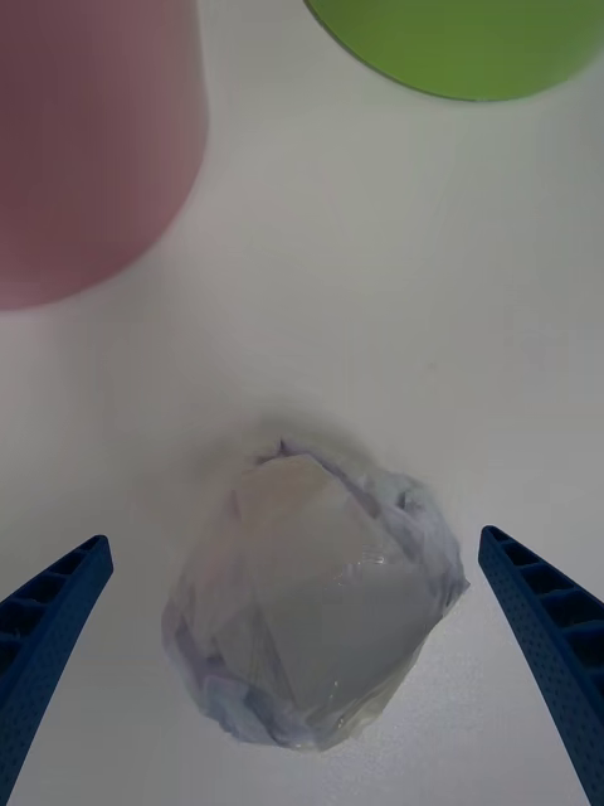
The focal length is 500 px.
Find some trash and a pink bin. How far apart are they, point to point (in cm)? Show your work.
Trash: pixel (308, 595), depth ~ 10.2 cm
Pink bin: pixel (100, 132), depth ~ 11.7 cm
Difference in the image plane ~ 11.6 cm
Depth difference = 11.7 - 10.2 = 1.5 cm
Total distance = sqrt(difference in the image plane**2 + depth difference**2) = sqrt(11.6**2 + 1.5**2) = 11.7 cm
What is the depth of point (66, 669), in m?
0.154
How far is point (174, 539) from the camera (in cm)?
16.4
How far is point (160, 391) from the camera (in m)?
0.173
